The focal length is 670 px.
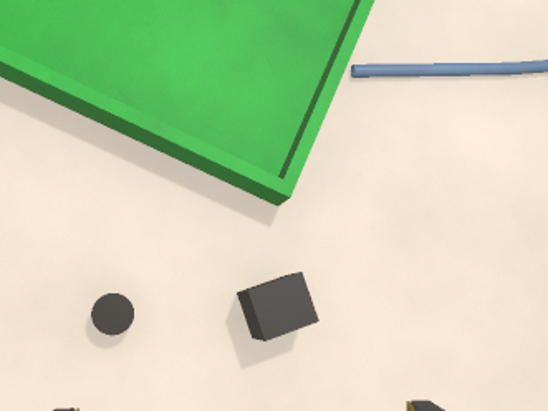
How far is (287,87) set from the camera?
285 millimetres

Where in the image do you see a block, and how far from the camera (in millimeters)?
(277, 307), 244 millimeters

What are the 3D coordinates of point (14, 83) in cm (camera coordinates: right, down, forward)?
(-10.2, -4.8, 26.5)

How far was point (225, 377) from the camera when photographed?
0.26 m

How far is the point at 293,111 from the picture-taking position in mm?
283

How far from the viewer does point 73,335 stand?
0.25 m

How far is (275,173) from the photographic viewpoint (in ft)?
0.91

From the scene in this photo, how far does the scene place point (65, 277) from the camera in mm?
257

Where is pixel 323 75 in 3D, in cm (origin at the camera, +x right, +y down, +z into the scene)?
(2.1, -5.4, 28.3)

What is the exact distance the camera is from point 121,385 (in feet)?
0.84

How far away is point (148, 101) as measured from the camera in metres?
0.27

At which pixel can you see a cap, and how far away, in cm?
(113, 314), 24.6 cm
